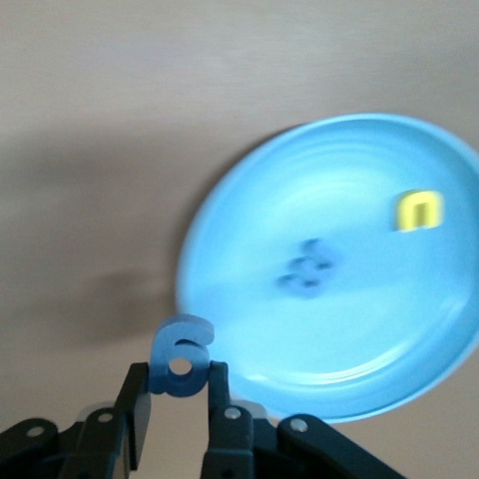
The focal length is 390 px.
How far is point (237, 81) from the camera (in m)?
0.212
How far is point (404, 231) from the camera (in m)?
0.237
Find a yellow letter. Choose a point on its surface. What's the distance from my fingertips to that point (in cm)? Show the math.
Where the fingertips would meet: pixel (178, 381), depth: about 16.4 cm
Yellow letter: pixel (419, 211), depth: about 23.3 cm
Ahead = object depth - fingertip depth = 23.3 - 16.4 = 6.9 cm
Right of the fingertips: about 14.2 cm
Down from the fingertips: about -7.8 cm
Straight-line distance = sqrt(ahead^2 + right^2 + down^2) = sqrt(6.9^2 + 14.2^2 + (-7.8)^2) = 17.6 cm
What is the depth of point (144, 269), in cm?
24.0
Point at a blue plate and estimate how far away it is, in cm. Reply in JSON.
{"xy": [439, 376], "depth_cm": 24.9}
